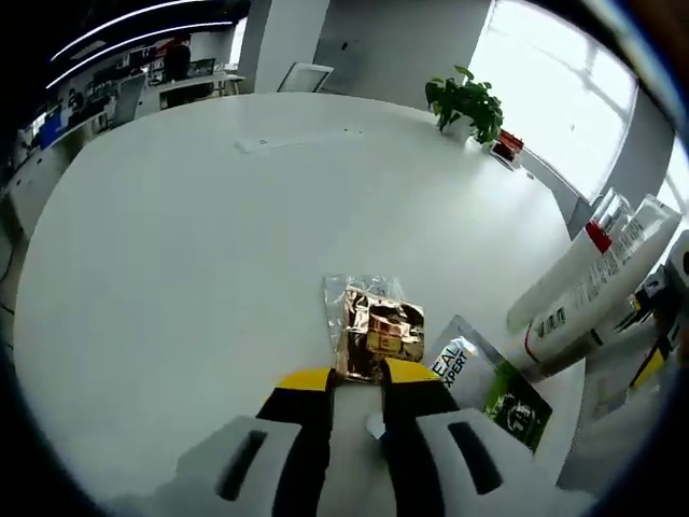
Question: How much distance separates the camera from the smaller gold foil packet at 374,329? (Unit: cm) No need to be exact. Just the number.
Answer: 14

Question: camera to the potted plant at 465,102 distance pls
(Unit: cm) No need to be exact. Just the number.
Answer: 64

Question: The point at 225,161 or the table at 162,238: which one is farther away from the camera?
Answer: point at 225,161

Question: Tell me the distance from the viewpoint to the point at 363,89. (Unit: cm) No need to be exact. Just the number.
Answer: 235

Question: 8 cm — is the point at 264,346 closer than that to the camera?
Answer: no

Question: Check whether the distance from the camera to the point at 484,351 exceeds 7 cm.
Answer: yes

